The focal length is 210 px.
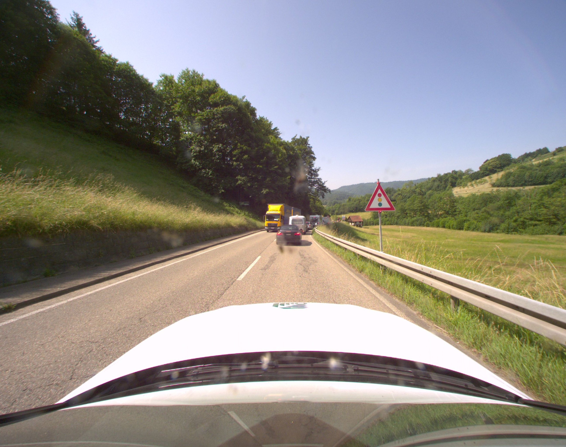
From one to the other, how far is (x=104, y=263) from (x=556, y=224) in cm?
11735

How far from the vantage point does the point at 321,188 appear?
77178 millimetres

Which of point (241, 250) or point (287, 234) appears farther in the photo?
point (287, 234)

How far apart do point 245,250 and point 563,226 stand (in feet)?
331

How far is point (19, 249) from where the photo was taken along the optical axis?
536 cm

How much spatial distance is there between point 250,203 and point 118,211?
143 feet

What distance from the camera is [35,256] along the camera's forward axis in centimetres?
568

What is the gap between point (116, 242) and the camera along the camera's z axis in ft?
27.5

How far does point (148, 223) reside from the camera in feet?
34.2

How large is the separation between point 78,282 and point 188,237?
890 cm

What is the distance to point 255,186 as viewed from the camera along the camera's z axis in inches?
1608

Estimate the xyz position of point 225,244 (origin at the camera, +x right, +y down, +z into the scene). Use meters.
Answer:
(-4.25, 1.54, 14.60)

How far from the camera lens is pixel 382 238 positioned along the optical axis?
6125 centimetres

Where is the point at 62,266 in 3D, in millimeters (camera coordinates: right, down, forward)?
(-6605, 1277, 6219)

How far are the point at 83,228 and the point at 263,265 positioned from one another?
6156 mm

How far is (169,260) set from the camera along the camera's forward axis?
8682mm

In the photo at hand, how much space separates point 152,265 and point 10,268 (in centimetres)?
326

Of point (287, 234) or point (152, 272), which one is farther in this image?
point (287, 234)

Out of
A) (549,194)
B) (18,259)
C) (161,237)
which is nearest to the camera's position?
(18,259)

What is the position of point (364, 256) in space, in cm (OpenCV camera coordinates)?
(262, 115, 713)

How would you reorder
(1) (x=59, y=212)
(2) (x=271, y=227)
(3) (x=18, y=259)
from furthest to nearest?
(2) (x=271, y=227)
(1) (x=59, y=212)
(3) (x=18, y=259)

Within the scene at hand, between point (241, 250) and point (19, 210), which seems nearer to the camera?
point (19, 210)

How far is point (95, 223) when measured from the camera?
24.5ft
